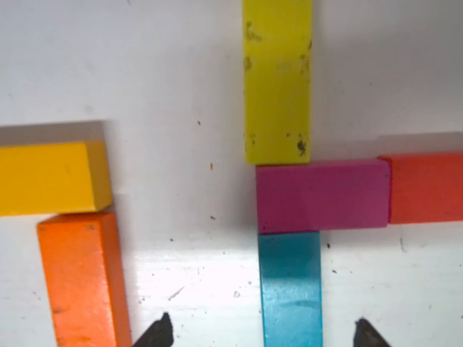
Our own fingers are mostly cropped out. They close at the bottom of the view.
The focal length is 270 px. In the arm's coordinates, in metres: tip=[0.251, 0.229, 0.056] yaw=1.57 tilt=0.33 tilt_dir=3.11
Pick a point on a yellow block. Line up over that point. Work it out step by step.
Yellow block: pixel (278, 49)
Spot straight below the gripper: (255, 271)
Gap right in the image ≈ 0.008 m
Gap up in the image ≈ 0.098 m
Image right, in the arm's axes = (cos(yaw), sin(yaw)) = (cos(1.57), sin(1.57)) = (0.001, 1.000)
Image up, in the arm's axes = (-sin(yaw), cos(yaw)) = (-1.000, 0.001)
Move = gap right · image right + gap up · image up = 0.008 · (0.001, 1.000) + 0.098 · (-1.000, 0.001) = (-0.098, 0.008) m
Goal = tip + move = (0.251, 0.229) + (-0.098, 0.008) = (0.153, 0.237) m
Distance to move = √((-0.098)² + 0.008²) = 0.098 m
Lined up to begin with (within 0.02 m)? 0.098 ≥ 0.02, so no
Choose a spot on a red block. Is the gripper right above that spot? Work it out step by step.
Red block: pixel (452, 186)
Spot straight below the gripper: (255, 271)
Gap right in the image ≈ 0.088 m
Gap up in the image ≈ 0.045 m
Image right, in the arm's axes = (cos(yaw), sin(yaw)) = (cos(1.57), sin(1.57)) = (0.001, 1.000)
Image up, in the arm's axes = (-sin(yaw), cos(yaw)) = (-1.000, 0.001)
Move = gap right · image right + gap up · image up = 0.088 · (0.001, 1.000) + 0.045 · (-1.000, 0.001) = (-0.045, 0.088) m
Goal = tip + move = (0.251, 0.229) + (-0.045, 0.088) = (0.206, 0.317) m
Distance to move = √((-0.045)² + 0.088²) = 0.099 m
Lined up (within 0.02 m)? 0.099 ≥ 0.02, so no
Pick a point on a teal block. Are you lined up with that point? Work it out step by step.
Teal block: pixel (291, 317)
Spot straight below the gripper: (255, 271)
Gap right in the image ≈ 0.018 m
Gap up in the image ≈ -0.016 m
Image right, in the arm's axes = (cos(yaw), sin(yaw)) = (cos(1.57), sin(1.57)) = (0.001, 1.000)
Image up, in the arm's axes = (-sin(yaw), cos(yaw)) = (-1.000, 0.001)
Move = gap right · image right + gap up · image up = 0.018 · (0.001, 1.000) + (-0.016) · (-1.000, 0.001) = (0.016, 0.018) m
Goal = tip + move = (0.251, 0.229) + (0.016, 0.018) = (0.267, 0.247) m
Distance to move = √(0.016² + 0.018²) = 0.024 m
Lined up (within 0.02 m)? 0.024 ≥ 0.02, so no
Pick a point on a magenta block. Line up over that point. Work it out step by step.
Magenta block: pixel (322, 196)
Spot straight below the gripper: (255, 271)
Gap right in the image ≈ 0.030 m
Gap up in the image ≈ 0.040 m
Image right, in the arm's axes = (cos(yaw), sin(yaw)) = (cos(1.57), sin(1.57)) = (0.001, 1.000)
Image up, in the arm's axes = (-sin(yaw), cos(yaw)) = (-1.000, 0.001)
Move = gap right · image right + gap up · image up = 0.030 · (0.001, 1.000) + 0.040 · (-1.000, 0.001) = (-0.040, 0.030) m
Goal = tip + move = (0.251, 0.229) + (-0.040, 0.030) = (0.211, 0.259) m
Distance to move = √((-0.040)² + 0.030²) = 0.050 m
Lined up to begin with (within 0.02 m)? 0.050 ≥ 0.02, so no
